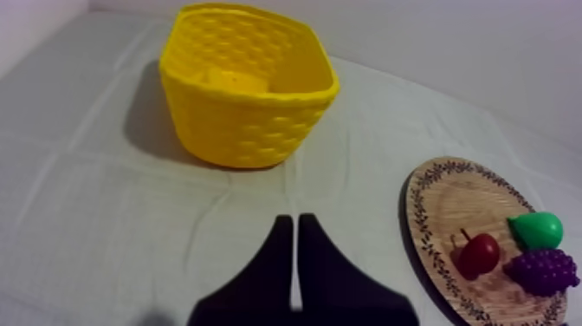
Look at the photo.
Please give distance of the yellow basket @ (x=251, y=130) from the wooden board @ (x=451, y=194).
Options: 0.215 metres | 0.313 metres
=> 0.313 metres
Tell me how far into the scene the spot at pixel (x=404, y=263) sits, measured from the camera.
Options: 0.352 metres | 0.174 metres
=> 0.352 metres
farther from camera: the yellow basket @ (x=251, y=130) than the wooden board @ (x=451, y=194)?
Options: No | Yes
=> No
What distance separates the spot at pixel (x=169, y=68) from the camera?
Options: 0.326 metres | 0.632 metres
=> 0.326 metres
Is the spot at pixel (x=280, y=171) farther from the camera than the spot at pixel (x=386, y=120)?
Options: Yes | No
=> No
